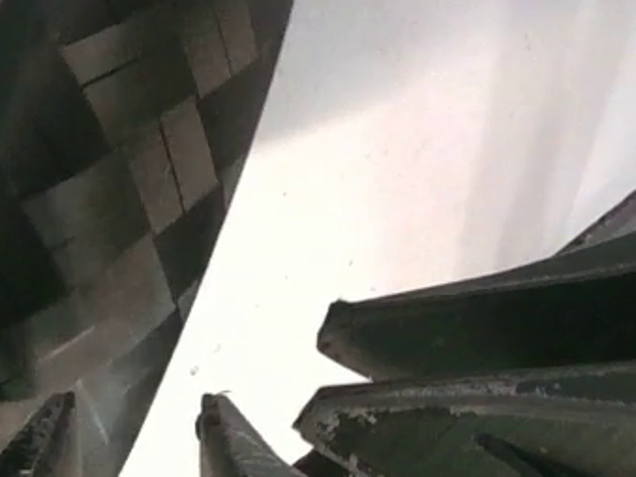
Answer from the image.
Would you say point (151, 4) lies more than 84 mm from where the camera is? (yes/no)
Yes.
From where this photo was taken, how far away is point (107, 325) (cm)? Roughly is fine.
17 cm.
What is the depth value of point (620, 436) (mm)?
162 mm.
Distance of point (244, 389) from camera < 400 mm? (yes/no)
Yes.
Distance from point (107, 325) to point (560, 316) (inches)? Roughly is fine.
4 in.
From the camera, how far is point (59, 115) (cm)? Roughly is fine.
14 cm.
